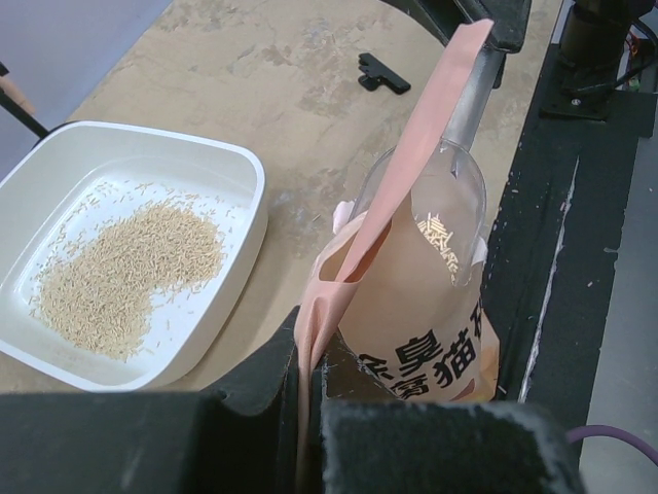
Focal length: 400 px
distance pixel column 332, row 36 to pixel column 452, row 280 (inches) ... 23
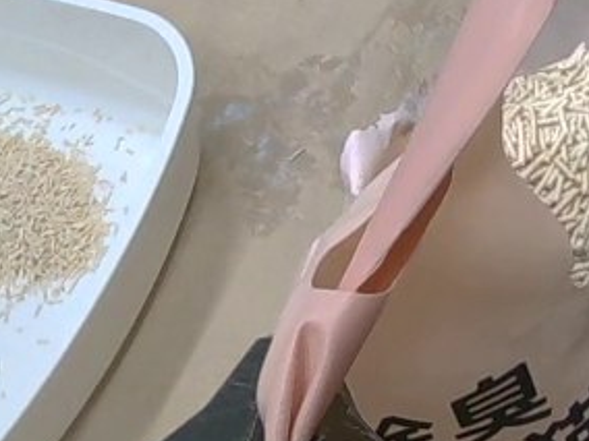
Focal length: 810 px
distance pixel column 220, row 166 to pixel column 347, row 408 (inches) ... 15
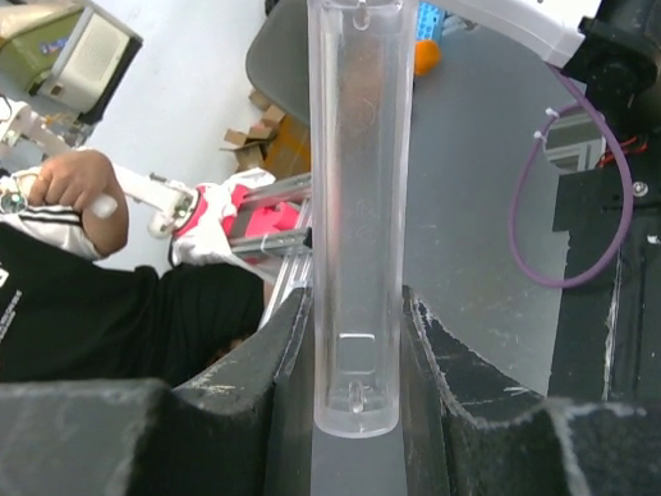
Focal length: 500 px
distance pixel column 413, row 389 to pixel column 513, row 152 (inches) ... 21
